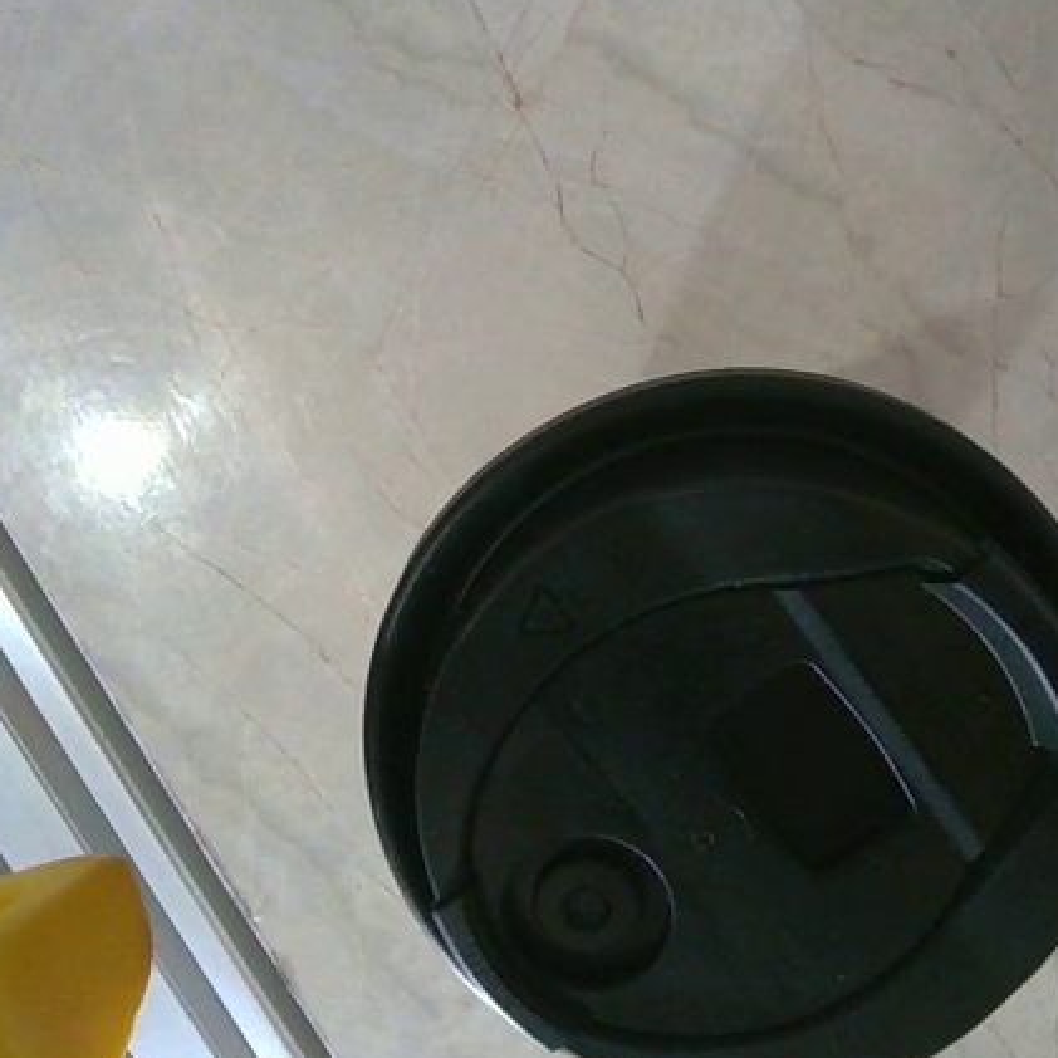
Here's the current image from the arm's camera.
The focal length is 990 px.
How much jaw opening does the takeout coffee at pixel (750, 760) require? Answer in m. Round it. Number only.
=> 0.08
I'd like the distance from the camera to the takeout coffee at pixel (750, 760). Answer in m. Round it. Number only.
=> 0.10
